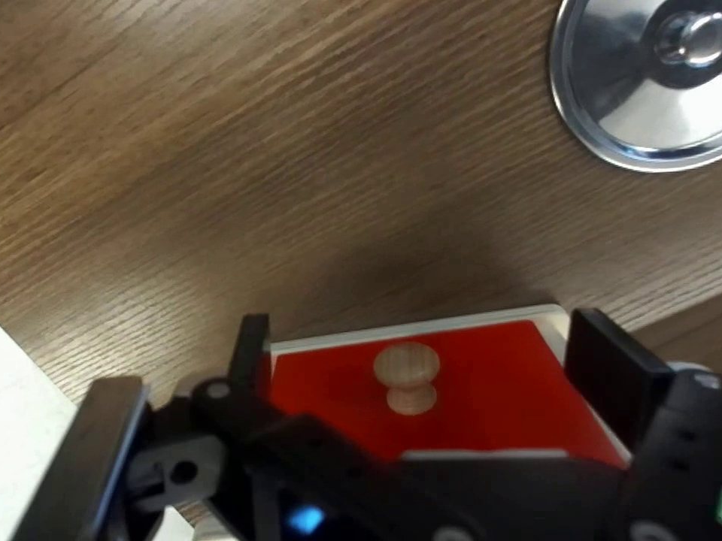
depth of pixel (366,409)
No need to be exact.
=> approx. 8 in
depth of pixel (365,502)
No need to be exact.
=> approx. 3 in
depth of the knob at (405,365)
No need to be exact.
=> approx. 8 in
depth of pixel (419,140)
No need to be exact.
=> approx. 9 in
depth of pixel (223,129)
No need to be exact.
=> approx. 8 in
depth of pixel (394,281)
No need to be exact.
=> approx. 10 in
